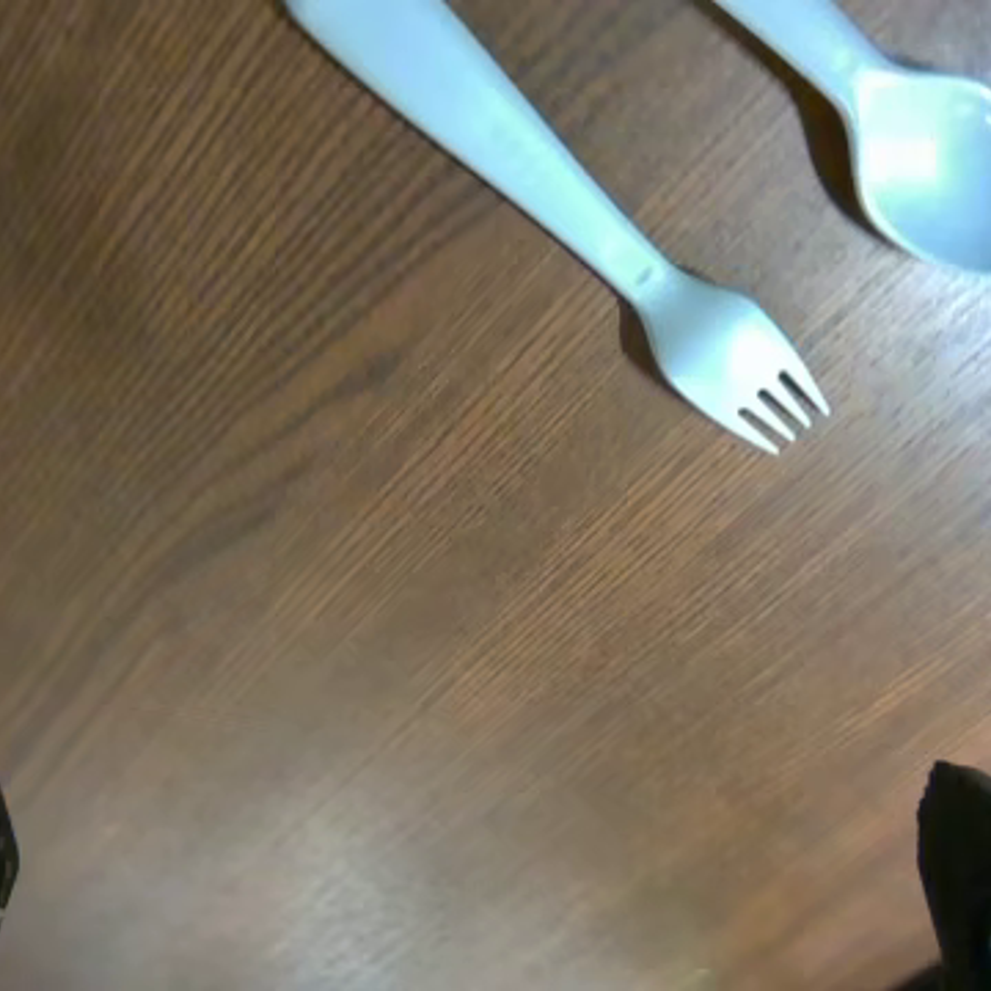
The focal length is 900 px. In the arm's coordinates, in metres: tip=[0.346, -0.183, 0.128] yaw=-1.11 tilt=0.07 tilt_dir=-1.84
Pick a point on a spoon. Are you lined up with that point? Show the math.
Spoon: pixel (956, 191)
Where the gripper would land: (417, 379)
Gap right in the picture ≈ 0.116 m
Gap up in the picture ≈ 0.045 m
Picture right, in the arm's axes = (cos(yaw), sin(yaw)) = (cos(-1.11), sin(-1.11)) = (0.445, -0.896)
Picture up, in the arm's axes = (-sin(yaw), cos(yaw)) = (0.896, 0.445)
Move = gap right × picture right + gap up × picture up = 0.116 × (0.445, -0.896) + 0.045 × (0.896, 0.445) = (0.092, -0.084) m
Goal = tip + move = (0.346, -0.183) + (0.092, -0.084) = (0.438, -0.267) m
Length of the move = √(0.092² + (-0.084)²) = 0.125 m
Lined up (within 0.02 m)? 0.125 ≥ 0.02, so no
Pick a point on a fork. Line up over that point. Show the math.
Fork: pixel (400, 42)
Where the gripper would land: (417, 379)
Gap right in the picture ≈ -0.003 m
Gap up in the picture ≈ 0.073 m
Picture right, in the arm's axes = (cos(yaw), sin(yaw)) = (cos(-1.11), sin(-1.11)) = (0.445, -0.896)
Picture up, in the arm's axes = (-sin(yaw), cos(yaw)) = (0.896, 0.445)
Move = gap right × picture right + gap up × picture up = -0.003 × (0.445, -0.896) + 0.073 × (0.896, 0.445) = (0.064, 0.035) m
Goal = tip + move = (0.346, -0.183) + (0.064, 0.035) = (0.410, -0.148) m
Length of the move = √(0.064² + 0.035²) = 0.073 m
Lined up already (within 0.02 m)? 0.073 ≥ 0.02, so no
